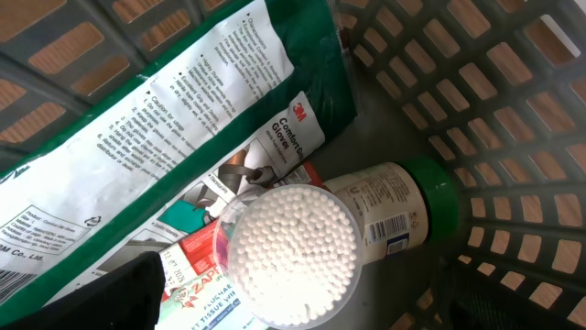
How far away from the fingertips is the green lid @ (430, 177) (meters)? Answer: about 0.154 m
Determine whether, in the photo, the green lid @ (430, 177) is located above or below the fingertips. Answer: above
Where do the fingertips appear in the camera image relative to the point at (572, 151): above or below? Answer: below
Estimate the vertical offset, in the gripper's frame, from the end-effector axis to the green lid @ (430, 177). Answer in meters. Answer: down 0.028 m
